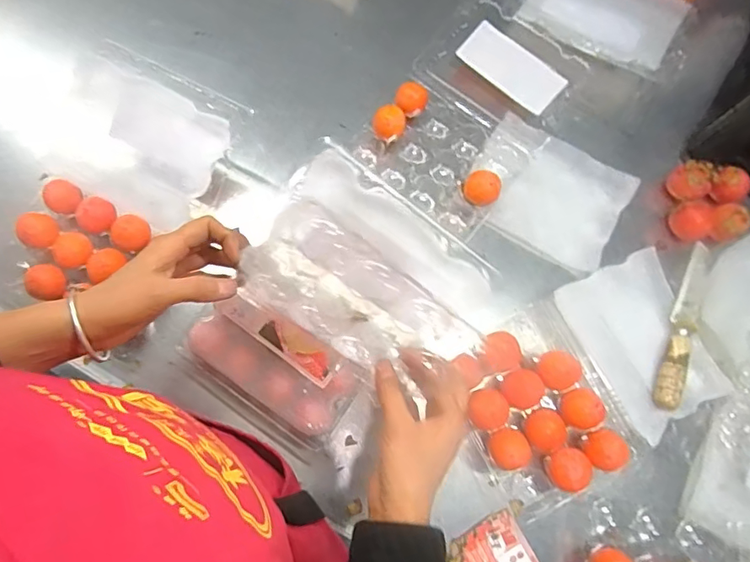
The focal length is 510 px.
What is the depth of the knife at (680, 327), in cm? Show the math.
Edges: (704, 244), (663, 410)
Real size across the view ≈ 20.0 cm
Size in the image = √((704 − 663)² + (410 − 244)²) = 171 px
Distance from the camera = focal length × real size / size in the image = 510 × 20.0 / 171 = 59.6 cm
